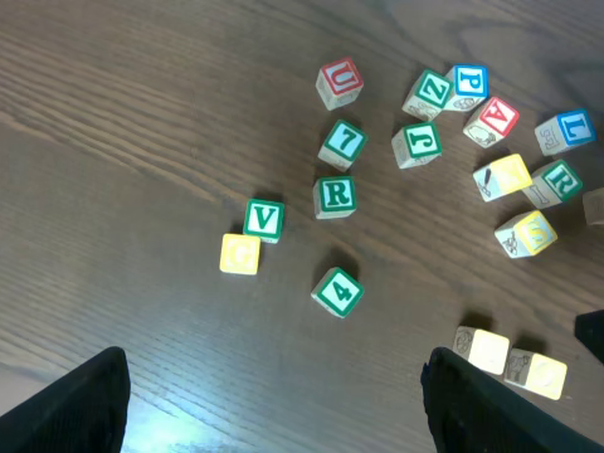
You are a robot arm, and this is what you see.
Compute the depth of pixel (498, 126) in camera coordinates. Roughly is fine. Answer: The depth is 15 inches.
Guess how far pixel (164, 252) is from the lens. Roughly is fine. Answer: Roughly 14 inches from the viewpoint.
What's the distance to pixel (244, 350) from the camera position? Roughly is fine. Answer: The depth is 14 inches.
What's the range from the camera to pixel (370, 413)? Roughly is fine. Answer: It's 14 inches away.
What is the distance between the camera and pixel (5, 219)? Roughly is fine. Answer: Looks like 13 inches.
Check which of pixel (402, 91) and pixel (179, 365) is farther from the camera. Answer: Pixel (402, 91) lies farther out.
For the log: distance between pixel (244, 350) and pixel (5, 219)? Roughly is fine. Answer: About 9 inches.
